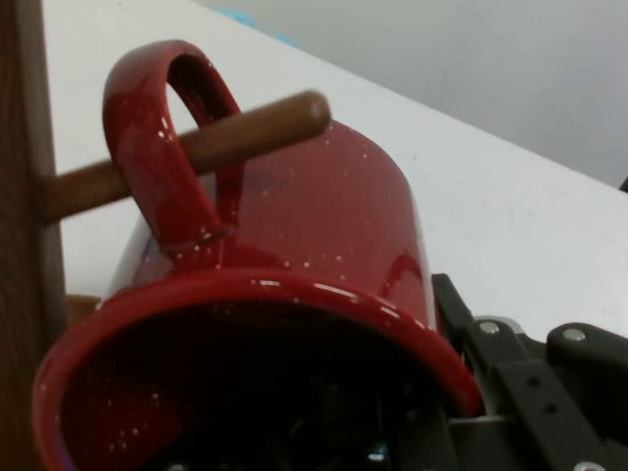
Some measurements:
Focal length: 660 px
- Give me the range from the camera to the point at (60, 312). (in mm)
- 166 mm
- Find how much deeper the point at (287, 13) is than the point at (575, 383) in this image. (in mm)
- 732 mm
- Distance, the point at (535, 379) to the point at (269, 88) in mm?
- 360 mm
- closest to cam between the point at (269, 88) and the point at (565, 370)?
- the point at (565, 370)
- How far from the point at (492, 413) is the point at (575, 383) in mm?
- 26 mm
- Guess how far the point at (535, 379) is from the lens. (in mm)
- 118 mm
